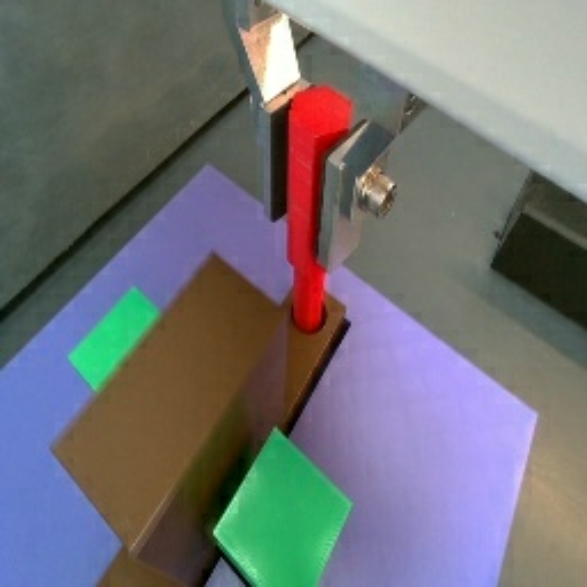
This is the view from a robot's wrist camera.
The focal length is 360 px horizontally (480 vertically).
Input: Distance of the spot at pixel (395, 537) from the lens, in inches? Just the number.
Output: 6.0
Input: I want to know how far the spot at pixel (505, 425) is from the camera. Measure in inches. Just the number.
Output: 7.0
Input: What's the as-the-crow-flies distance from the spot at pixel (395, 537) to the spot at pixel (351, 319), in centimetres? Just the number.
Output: 8.4
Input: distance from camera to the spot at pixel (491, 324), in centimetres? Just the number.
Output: 26.8
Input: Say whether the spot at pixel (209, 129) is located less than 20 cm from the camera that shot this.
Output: No.
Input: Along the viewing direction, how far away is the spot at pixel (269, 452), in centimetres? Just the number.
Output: 11.1
